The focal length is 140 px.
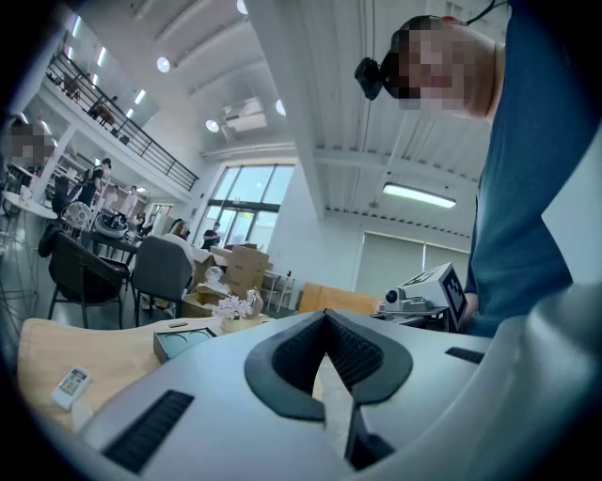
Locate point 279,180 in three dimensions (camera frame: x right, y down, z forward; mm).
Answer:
(-876, -1979, 4518)

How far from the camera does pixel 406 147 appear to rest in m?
1.410

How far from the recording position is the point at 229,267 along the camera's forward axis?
229.5 centimetres

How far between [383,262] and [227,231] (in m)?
4.730

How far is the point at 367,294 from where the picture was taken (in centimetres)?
320.4

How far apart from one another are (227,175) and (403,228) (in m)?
6.534

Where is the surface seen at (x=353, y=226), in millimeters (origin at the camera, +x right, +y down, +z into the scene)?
(1226, -339, 3598)

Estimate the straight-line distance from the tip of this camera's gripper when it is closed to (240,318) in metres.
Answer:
0.827

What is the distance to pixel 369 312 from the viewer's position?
9.387 feet

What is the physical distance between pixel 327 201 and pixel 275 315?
2.796 metres

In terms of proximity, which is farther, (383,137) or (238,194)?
(238,194)

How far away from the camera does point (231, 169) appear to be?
16.962ft

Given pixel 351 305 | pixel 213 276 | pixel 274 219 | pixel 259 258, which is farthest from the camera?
pixel 274 219

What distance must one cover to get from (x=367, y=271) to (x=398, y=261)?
2.869 feet

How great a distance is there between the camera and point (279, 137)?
4354mm

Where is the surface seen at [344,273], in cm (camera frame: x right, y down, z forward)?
(93.8, 82.8, 334.5)

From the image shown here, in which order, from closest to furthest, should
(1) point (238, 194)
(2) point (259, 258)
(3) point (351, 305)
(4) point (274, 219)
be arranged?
(2) point (259, 258) → (3) point (351, 305) → (4) point (274, 219) → (1) point (238, 194)

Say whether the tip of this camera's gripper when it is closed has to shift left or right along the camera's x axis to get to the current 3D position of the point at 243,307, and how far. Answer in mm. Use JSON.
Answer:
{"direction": "left", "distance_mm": 369}

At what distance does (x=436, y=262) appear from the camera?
304.2 cm

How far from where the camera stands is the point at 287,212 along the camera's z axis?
398.1cm

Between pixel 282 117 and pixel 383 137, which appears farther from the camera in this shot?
pixel 282 117

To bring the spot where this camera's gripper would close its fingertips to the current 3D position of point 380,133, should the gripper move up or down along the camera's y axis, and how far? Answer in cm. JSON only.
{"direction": "up", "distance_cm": 136.8}

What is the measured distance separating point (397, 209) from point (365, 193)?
2.946 feet

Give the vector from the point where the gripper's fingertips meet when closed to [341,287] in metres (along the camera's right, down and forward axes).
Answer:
(0.851, 1.104, 3.158)

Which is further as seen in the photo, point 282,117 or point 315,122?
point 282,117

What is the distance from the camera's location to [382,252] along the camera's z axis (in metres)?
3.398

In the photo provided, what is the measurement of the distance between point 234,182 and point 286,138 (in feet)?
8.202
